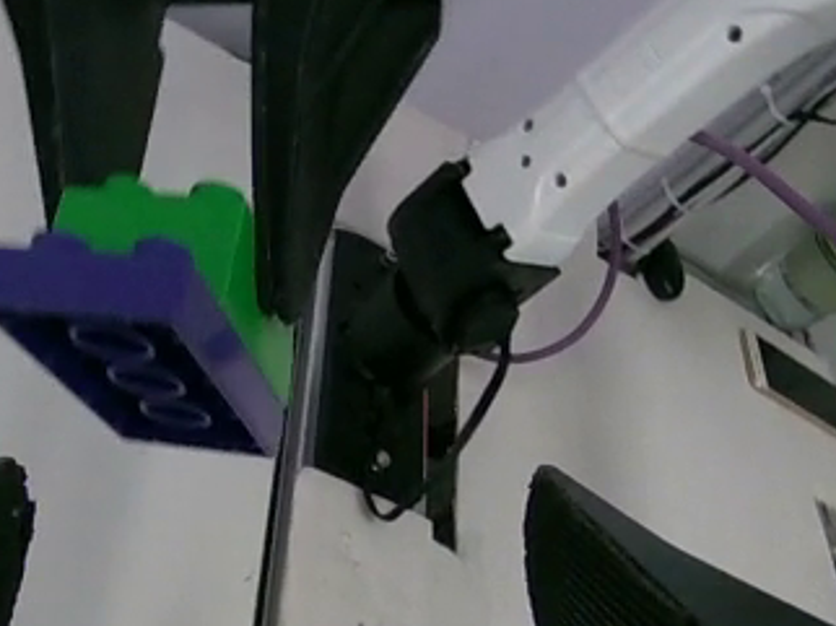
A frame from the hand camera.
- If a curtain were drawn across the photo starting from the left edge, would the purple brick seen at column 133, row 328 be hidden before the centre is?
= yes
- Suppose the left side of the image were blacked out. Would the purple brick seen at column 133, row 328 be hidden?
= yes
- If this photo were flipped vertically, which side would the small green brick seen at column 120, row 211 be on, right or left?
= left
